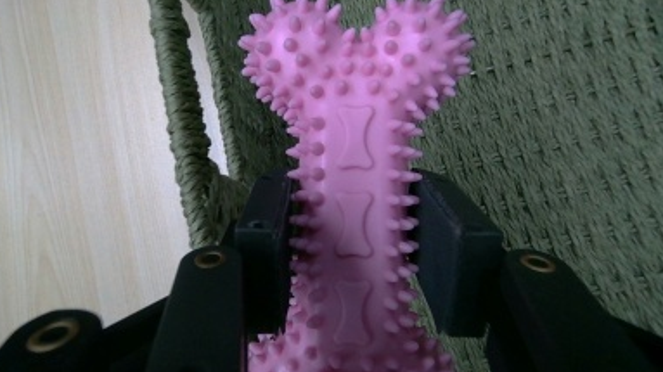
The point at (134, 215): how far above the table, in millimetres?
0
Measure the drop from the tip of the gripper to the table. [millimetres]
115
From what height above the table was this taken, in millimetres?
227
